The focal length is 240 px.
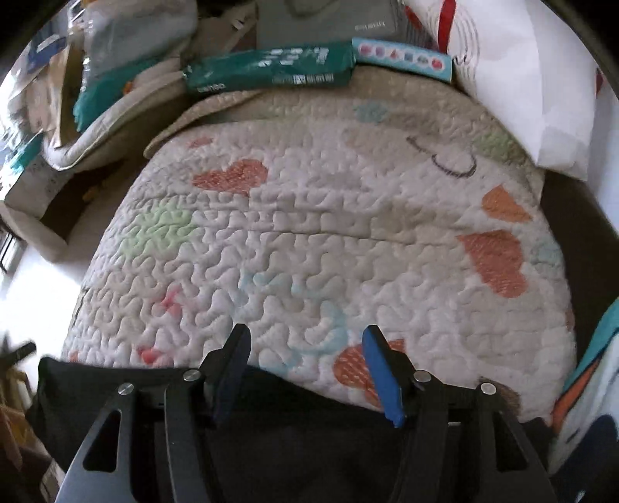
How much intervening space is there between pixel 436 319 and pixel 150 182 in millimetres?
391

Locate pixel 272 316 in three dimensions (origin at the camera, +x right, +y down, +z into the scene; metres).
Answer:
(-0.028, 0.041, 0.191)

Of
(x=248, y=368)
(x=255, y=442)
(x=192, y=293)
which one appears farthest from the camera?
(x=192, y=293)

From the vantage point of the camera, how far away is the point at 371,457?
127 millimetres

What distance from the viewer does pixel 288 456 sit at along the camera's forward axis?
0.422ft

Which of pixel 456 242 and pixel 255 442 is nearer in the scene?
pixel 255 442

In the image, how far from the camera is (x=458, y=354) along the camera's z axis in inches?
6.47

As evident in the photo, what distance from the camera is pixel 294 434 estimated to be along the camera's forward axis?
0.461 ft

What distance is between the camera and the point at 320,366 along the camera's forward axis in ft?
0.562

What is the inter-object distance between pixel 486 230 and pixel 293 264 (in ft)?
0.701

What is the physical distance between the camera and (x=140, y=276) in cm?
20.1

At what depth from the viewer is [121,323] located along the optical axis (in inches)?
6.88

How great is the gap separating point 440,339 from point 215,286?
0.664 feet

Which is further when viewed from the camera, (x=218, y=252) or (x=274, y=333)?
(x=218, y=252)

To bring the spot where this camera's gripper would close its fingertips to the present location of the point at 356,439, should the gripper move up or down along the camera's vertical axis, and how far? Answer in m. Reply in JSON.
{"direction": "down", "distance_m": 0.088}

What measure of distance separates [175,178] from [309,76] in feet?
0.879

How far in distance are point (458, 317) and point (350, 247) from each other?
0.402 feet

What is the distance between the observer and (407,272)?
0.673 feet

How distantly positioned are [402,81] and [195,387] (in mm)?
504

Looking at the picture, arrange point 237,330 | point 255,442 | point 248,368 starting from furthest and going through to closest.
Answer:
point 248,368
point 255,442
point 237,330

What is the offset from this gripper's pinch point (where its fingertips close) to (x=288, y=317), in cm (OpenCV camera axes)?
(-1.6, 0.5, 6.2)

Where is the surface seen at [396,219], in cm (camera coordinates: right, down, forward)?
(8.8, -4.6, 21.8)

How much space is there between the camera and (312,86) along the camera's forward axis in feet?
1.092

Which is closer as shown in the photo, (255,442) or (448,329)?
(255,442)

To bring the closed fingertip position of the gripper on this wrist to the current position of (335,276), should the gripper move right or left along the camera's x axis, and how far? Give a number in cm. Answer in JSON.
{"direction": "right", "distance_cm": 2.4}

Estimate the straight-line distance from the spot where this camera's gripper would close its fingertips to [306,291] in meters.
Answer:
0.074

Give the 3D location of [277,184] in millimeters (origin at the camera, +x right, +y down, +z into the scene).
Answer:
(-32, -91, 252)
